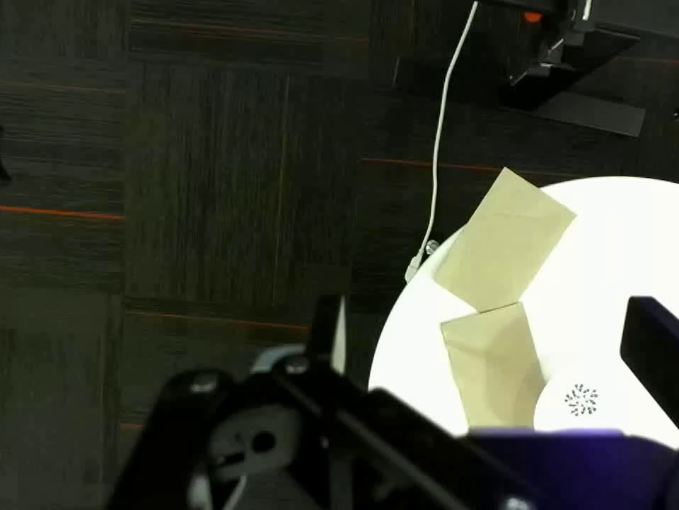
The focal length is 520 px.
Q: How far away from the viewer does the bowl @ column 581, row 401 sit? [millimeters] Number only.
A: 620
Q: Using depth, how far is pixel column 252, row 156 from the bowl @ column 581, row 401? [millimeters] Number only.
A: 1019
Q: Pixel column 310, row 314 is how far from pixel column 540, row 190? [millimeters] Number only.
A: 888
Q: Along the viewing direction, how far away is pixel column 252, row 156? [millimeters] Number only.
A: 1376
Q: Could you estimate how far pixel column 284, row 457 is from the camera? [millimeters] Number only.
A: 117
Q: I'd like to know which is nearer the camera: pixel column 361, row 364 or pixel column 540, row 190.
A: pixel column 540, row 190
Q: What's the camera depth reading for pixel column 310, row 314? [millimeters] Number only.
A: 1401
